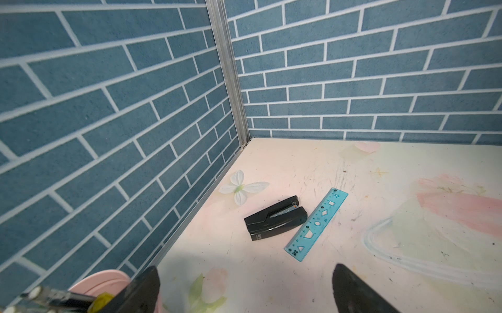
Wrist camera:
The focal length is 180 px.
How long would a straight line from the blue ruler near [316, 225] to the black stapler near [274, 220] be? Round it. Don't use digits.
Answer:
Seven centimetres.
What length does the black stapler near [274, 220] have? Round it. Don't use digits.
Answer:
Ten centimetres.
